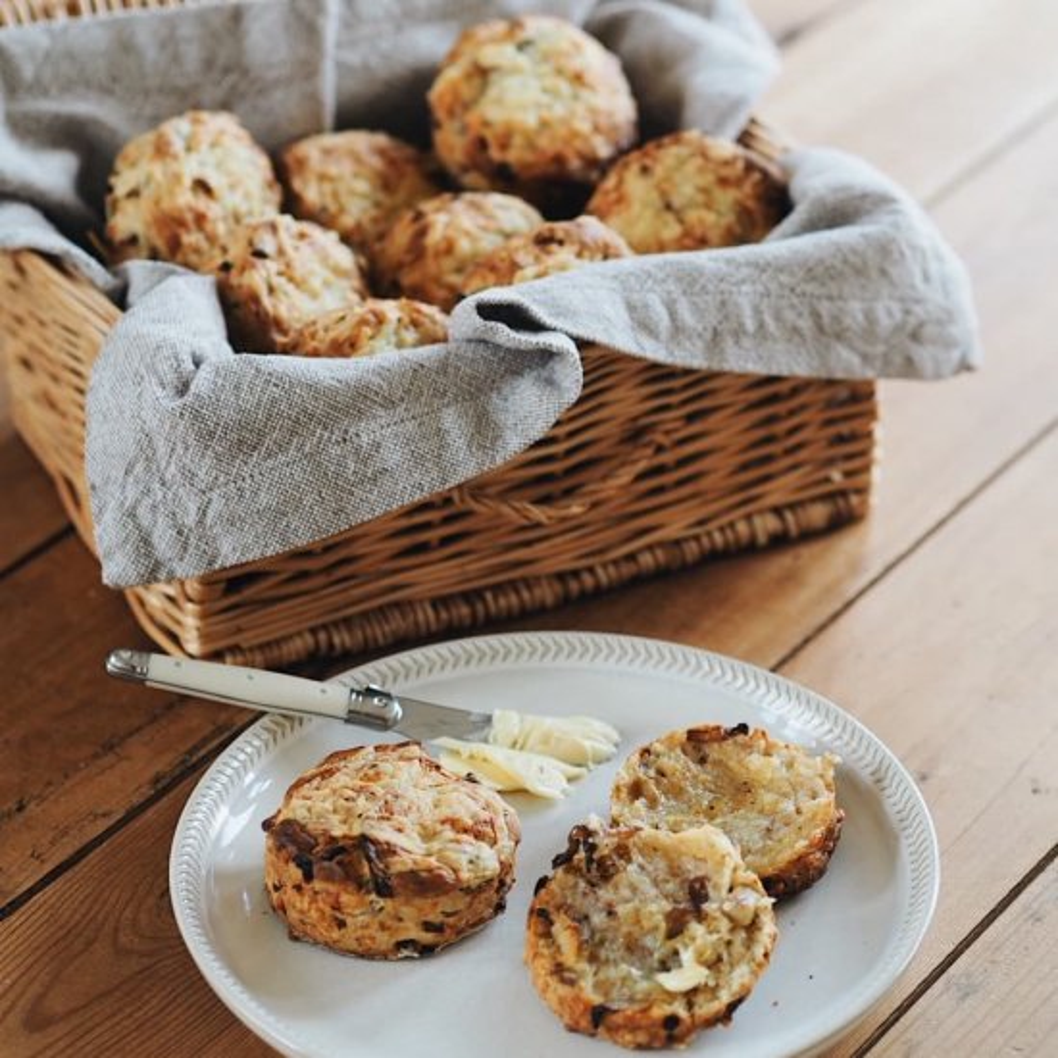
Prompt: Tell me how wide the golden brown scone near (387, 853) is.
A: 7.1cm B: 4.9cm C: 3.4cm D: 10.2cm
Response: A

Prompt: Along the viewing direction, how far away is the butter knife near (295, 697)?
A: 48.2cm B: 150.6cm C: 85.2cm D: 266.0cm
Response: C

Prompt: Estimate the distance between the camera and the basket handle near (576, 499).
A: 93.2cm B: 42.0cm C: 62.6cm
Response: A

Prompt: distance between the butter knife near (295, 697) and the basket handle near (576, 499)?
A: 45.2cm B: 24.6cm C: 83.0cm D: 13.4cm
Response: D

